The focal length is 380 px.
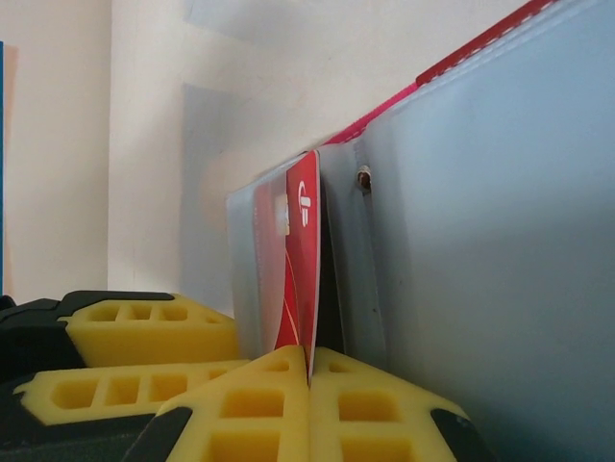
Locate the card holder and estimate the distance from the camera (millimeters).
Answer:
[480,242], 71 millimeters

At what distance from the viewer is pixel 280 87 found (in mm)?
139

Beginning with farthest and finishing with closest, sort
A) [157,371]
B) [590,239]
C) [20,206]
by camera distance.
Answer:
[20,206], [157,371], [590,239]

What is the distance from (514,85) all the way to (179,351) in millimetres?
128

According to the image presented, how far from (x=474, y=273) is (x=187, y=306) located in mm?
110

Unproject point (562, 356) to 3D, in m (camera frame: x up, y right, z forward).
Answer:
(-0.020, 0.042, 0.060)

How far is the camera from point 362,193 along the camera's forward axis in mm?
94

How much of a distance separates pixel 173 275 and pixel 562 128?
236mm

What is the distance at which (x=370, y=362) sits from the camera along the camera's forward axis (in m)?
0.091

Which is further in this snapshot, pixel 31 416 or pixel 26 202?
pixel 26 202

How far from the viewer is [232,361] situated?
4.66 inches

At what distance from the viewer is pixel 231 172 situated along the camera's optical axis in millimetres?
174

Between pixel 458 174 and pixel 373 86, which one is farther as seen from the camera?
pixel 373 86

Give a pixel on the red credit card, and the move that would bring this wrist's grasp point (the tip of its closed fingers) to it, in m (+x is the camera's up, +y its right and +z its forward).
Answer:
(305, 261), offset (0.027, -0.001, -0.007)

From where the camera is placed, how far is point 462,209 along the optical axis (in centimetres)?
7.3

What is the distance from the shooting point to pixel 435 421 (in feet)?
0.197

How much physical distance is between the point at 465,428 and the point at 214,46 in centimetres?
20.0

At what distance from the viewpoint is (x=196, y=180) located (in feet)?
0.709

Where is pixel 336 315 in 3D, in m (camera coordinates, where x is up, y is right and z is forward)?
(-0.022, 0.008, 0.097)
